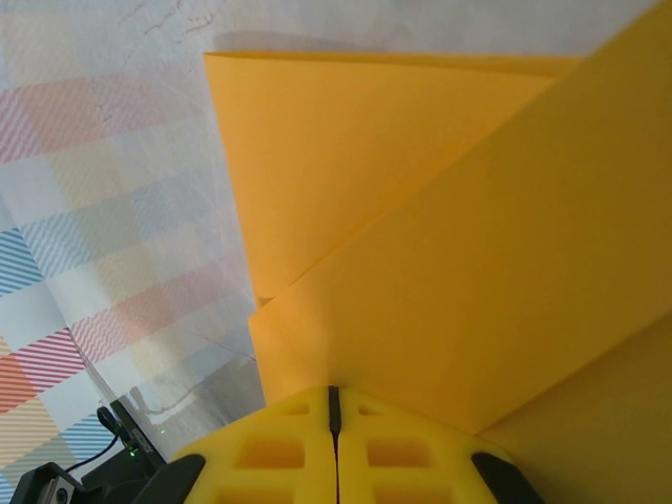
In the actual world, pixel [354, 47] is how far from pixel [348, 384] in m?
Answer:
Estimated: 0.066 m.
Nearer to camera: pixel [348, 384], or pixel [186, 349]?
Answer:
pixel [348, 384]
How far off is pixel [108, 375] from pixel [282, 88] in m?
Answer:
I'd say 0.513 m.
